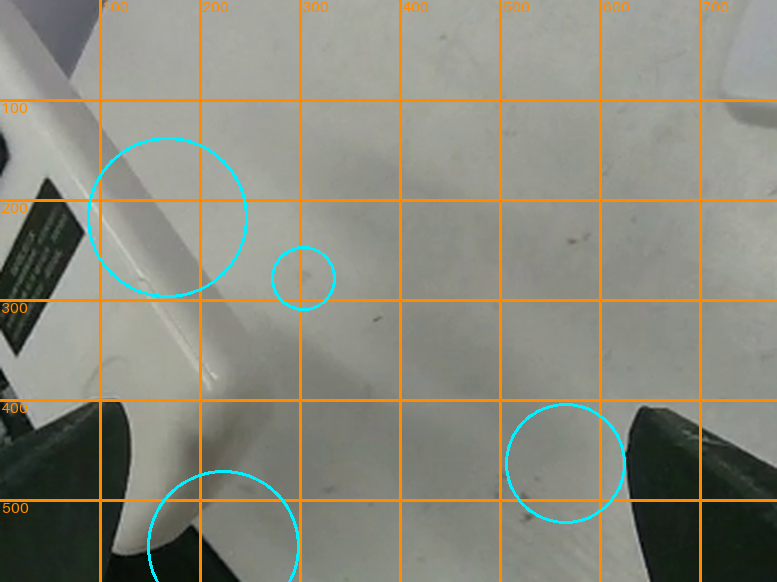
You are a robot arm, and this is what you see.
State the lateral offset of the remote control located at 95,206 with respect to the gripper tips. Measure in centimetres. left by 5.5 cm
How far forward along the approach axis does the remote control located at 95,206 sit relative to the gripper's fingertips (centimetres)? about 4.5 cm
